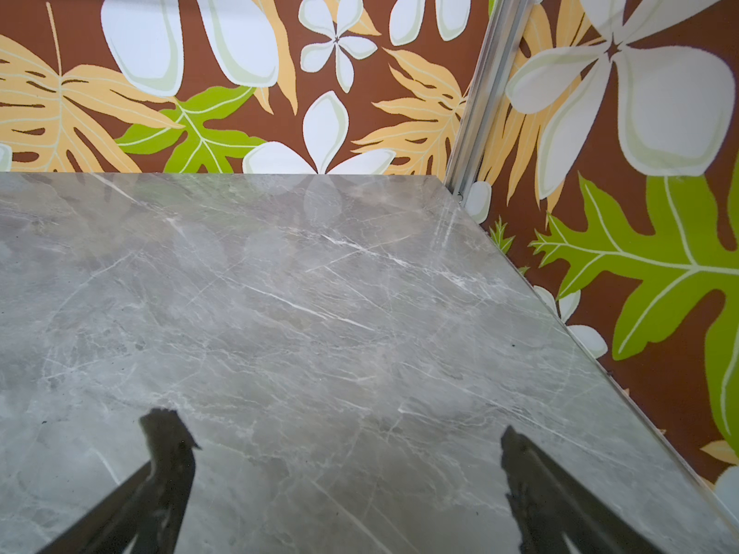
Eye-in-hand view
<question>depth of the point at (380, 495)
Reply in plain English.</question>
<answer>It's about 17.6 centimeters away.</answer>
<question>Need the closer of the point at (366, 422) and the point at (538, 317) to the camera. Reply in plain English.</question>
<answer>Looks like the point at (366, 422).</answer>
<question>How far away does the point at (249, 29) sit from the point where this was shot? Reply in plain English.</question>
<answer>I'd estimate 34.7 centimeters.</answer>
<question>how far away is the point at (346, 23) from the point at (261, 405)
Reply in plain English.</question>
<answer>I get 40.2 centimeters.</answer>
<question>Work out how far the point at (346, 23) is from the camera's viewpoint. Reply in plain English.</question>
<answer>About 36.9 centimeters from the camera.</answer>
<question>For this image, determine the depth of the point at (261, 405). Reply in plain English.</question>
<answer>Approximately 20.1 centimeters.</answer>
